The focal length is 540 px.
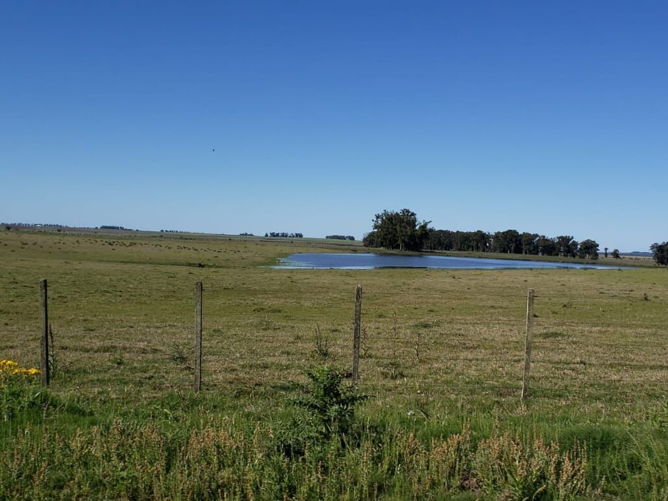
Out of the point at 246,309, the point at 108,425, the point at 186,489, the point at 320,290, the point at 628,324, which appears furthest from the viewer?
the point at 320,290

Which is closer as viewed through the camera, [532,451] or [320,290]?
[532,451]

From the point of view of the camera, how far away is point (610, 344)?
57.0ft

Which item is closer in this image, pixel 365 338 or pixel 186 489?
pixel 186 489

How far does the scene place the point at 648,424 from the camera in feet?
22.2

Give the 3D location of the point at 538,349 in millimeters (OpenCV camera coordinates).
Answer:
(6530, 3173, 16508)

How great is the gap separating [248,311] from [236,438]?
2148 centimetres

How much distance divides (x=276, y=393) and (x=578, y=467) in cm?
653

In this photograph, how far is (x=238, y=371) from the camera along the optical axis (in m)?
13.3

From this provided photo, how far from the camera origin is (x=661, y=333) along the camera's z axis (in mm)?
20038

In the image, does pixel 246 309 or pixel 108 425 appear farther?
pixel 246 309

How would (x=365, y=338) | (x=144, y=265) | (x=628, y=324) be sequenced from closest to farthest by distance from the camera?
(x=365, y=338) < (x=628, y=324) < (x=144, y=265)

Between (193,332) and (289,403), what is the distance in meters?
12.4

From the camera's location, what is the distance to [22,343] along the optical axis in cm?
1702

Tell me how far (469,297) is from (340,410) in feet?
103

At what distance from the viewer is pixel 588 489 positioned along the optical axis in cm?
503

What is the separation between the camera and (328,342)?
18313mm

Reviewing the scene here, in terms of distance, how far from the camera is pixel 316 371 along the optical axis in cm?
649

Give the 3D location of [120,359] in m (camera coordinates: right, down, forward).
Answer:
(-5.52, 2.86, 14.69)

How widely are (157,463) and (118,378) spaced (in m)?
7.71

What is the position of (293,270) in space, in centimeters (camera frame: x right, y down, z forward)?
(-466, 239, 6419)

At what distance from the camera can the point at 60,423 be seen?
290 inches

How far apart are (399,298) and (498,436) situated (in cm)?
2910
